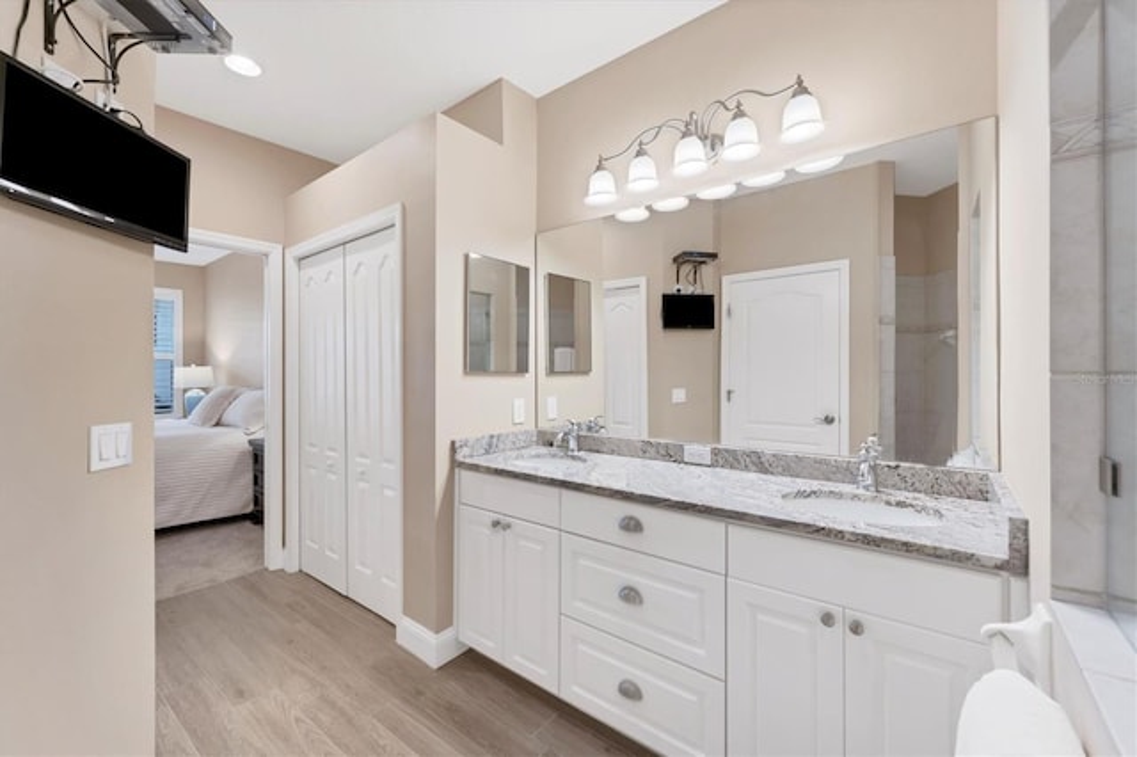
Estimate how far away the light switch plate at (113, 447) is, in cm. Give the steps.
Opposite edges: (110, 423), (110, 469)
True size ≈ 11.5 cm
Apparent size = 469 - 423 = 46 px
Focal length ≈ 490 px
Depth = focal length * true size / apparent size = 490 * 11.5 / 46 = 122.5 cm
